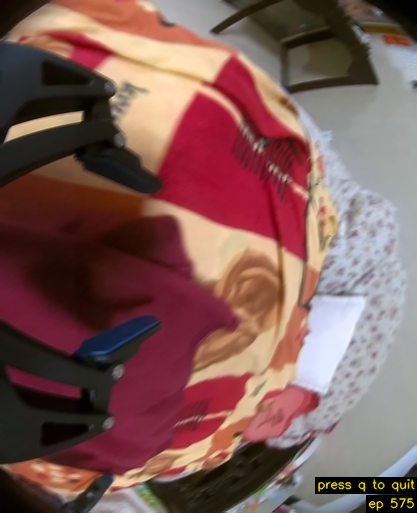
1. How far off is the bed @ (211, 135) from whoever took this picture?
6.7 inches
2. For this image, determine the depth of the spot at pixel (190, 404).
11.3 inches
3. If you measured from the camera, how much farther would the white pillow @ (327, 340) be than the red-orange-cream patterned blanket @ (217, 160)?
14.0 inches
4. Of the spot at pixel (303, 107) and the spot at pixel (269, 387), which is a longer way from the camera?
the spot at pixel (303, 107)
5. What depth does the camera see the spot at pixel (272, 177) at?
10.2 inches
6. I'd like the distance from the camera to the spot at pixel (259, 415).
22.4 inches
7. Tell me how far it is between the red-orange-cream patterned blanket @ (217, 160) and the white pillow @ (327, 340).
26.2 inches
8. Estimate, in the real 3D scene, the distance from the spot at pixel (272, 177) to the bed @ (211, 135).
5.0 inches
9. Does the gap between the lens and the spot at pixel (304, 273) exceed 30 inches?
no
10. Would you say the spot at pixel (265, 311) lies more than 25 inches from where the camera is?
no
